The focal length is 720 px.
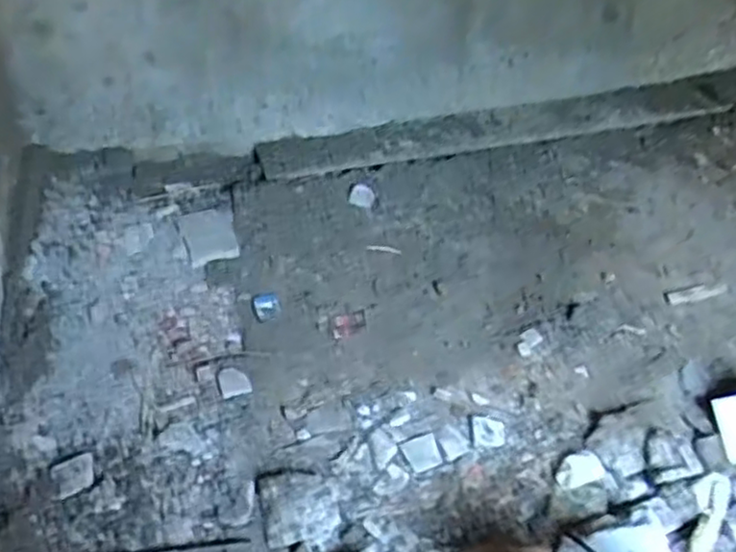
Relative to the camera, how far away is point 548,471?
174.7 centimetres

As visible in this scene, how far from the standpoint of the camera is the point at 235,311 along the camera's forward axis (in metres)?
2.063

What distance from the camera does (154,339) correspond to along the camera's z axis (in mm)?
1981

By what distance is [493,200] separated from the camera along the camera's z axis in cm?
250.2

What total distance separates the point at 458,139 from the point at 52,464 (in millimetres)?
1749

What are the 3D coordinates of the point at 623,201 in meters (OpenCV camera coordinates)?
(0.906, -0.264, 2.552)

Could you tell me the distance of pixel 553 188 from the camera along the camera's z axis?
2599mm

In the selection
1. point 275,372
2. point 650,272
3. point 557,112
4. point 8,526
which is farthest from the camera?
point 557,112

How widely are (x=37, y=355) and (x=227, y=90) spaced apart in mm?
1066

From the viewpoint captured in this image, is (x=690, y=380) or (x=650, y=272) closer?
(x=690, y=380)

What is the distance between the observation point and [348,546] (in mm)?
1594

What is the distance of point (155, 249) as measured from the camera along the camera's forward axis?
2.182 meters

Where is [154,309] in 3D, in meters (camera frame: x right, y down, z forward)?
(-0.609, 0.094, 2.048)

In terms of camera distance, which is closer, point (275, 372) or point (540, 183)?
point (275, 372)

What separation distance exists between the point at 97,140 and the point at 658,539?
6.585ft

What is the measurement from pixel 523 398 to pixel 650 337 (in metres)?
0.471

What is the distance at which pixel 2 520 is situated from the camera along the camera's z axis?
152.7 centimetres

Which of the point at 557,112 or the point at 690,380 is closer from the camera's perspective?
the point at 690,380

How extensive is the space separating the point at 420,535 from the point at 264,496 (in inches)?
14.20

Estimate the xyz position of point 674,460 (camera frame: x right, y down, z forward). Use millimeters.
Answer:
(716, 429, 1677)

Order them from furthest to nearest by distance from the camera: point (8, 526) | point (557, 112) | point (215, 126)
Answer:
point (557, 112), point (215, 126), point (8, 526)

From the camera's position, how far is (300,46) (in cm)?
237.6

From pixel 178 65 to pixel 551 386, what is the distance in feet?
4.914
